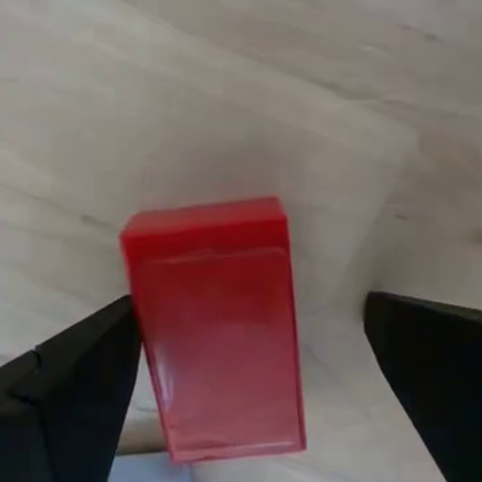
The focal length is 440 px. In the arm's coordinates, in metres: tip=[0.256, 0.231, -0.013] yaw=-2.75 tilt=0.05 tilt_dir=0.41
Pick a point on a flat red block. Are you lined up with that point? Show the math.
Flat red block: at (212, 375)
Spot straight below the gripper: (261, 312)
Error right in the picture ≈ -0.011 m
Error up in the picture ≈ -0.006 m
Picture right, in the arm's axes = (cos(yaw), sin(yaw)) = (cos(-2.75), sin(-2.75)) = (-0.924, -0.382)
Picture up, in the arm's axes = (-sin(yaw), cos(yaw)) = (0.382, -0.924)
Move = error right × picture right + error up × picture up = -0.011 × (-0.924, -0.382) + (-0.006) × (0.382, -0.924) = (0.008, 0.010) m
Target = tip + move = (0.256, 0.231) + (0.008, 0.010) = (0.264, 0.241) m
Length of the move = √(0.008² + 0.010²) = 0.013 m
Lined up (within 0.02 m)? 0.013 < 0.02, so yes
